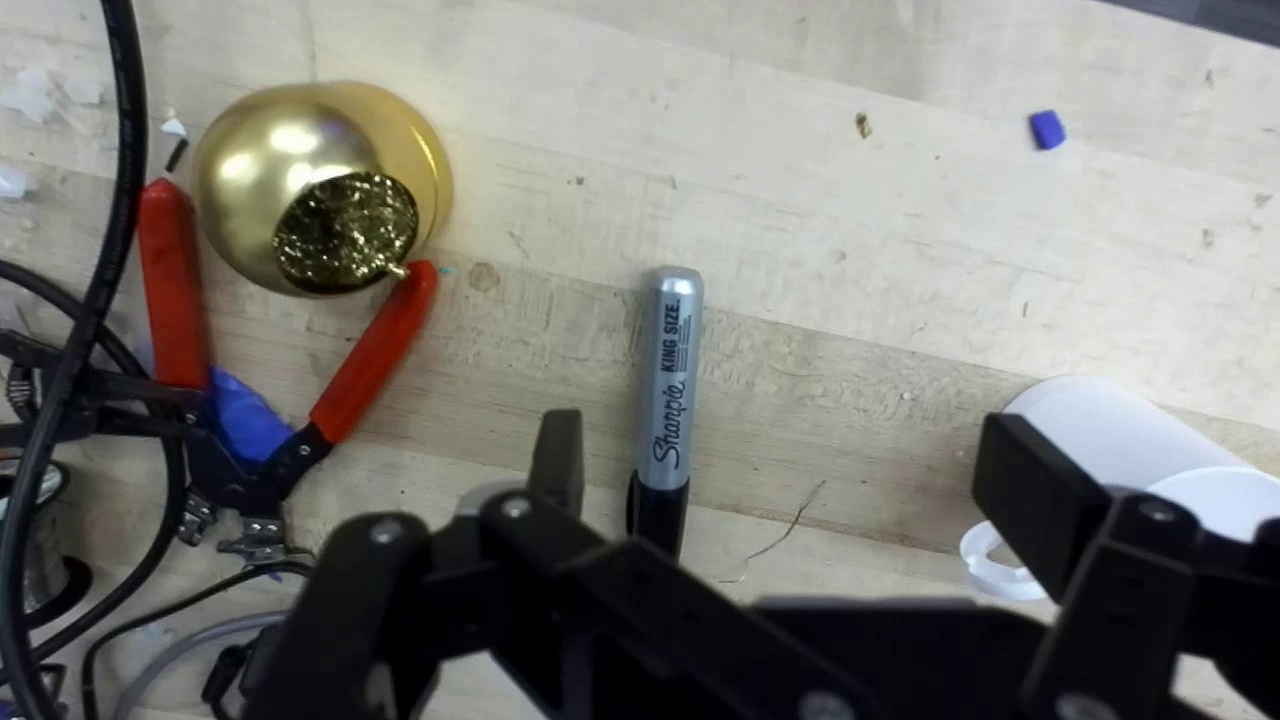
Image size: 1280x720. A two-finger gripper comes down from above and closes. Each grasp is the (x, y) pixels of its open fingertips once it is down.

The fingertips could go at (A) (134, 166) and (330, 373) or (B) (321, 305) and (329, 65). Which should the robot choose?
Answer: B

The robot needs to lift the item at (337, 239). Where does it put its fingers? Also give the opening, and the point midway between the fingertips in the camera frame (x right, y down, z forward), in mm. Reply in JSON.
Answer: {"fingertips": [[246, 53], [396, 314]], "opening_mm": 90, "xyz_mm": [-102, -54, 236]}

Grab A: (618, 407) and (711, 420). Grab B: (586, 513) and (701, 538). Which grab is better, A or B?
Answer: A

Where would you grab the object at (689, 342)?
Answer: [[614, 404], [718, 410]]

